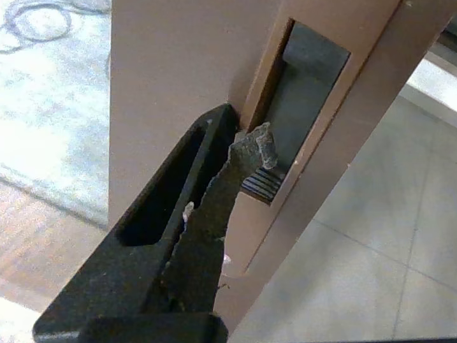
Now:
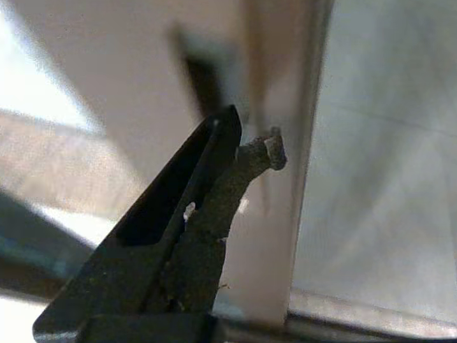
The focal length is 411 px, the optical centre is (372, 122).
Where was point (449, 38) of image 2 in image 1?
[400, 161]
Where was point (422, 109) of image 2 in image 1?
[363, 226]
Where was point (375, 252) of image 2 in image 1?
out of view
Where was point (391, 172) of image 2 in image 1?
[317, 288]
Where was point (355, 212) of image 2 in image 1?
[267, 328]
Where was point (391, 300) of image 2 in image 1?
out of view
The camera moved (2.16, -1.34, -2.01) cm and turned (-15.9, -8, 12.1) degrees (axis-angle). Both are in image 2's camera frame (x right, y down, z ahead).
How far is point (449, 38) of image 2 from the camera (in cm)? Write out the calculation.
In image 1: (400, 161)
Lens distortion: small
With the camera's turn undone = (400, 161) rotated by (15.9, 8, -12.1) degrees = (455, 33)
Parallax in x = 455 − 449 = 6 px, too small to triangulate
Depth ≈ 155.7 cm
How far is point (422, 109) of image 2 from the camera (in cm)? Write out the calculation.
In image 1: (363, 226)
Lens distortion: small
With the camera's turn undone = (363, 226) rotated by (15.9, 8, -12.1) degrees = (430, 104)
Parallax in x = 430 − 422 = 8 px, too small to triangulate
Depth ≈ 139.7 cm
